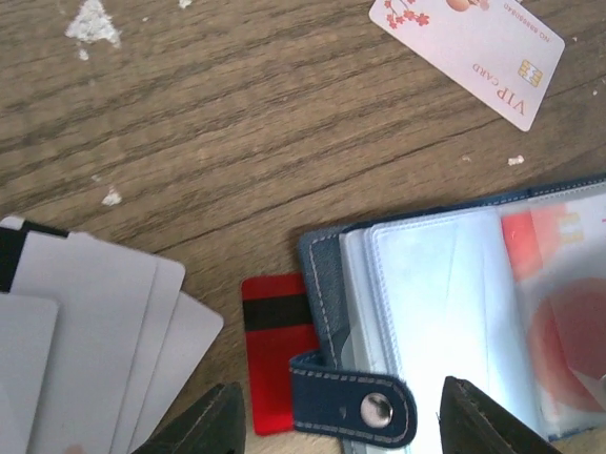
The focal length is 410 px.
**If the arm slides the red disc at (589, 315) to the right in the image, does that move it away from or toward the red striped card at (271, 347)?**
Away from.

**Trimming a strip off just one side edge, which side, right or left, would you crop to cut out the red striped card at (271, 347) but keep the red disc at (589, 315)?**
Left.

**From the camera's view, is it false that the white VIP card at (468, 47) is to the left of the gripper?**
Yes.

